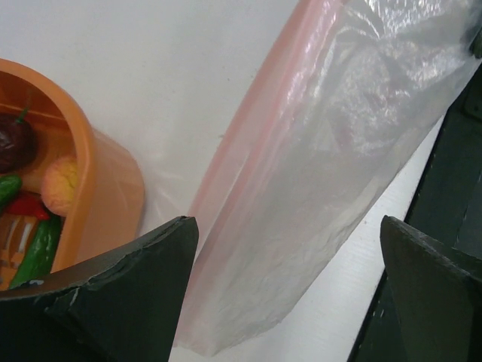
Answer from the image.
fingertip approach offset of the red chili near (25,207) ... 10 centimetres
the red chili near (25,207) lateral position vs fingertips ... 25 centimetres to the left
